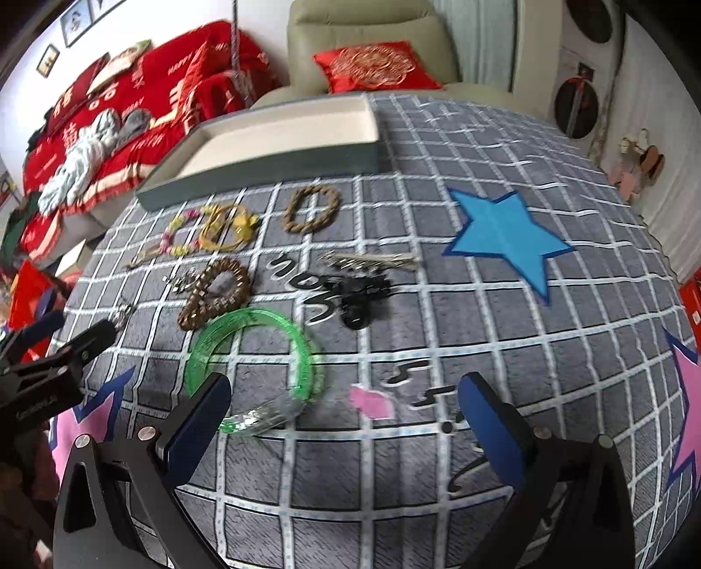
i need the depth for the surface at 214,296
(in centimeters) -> Around 17.8 cm.
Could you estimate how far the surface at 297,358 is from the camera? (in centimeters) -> Close to 14.8 cm.
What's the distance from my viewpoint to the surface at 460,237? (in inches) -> The surface at 460,237 sits about 7.4 in away.
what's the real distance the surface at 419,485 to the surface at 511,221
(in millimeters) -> approx 212 mm
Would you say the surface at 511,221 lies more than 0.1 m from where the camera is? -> yes
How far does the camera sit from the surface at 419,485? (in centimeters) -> 10.4 cm, roughly.
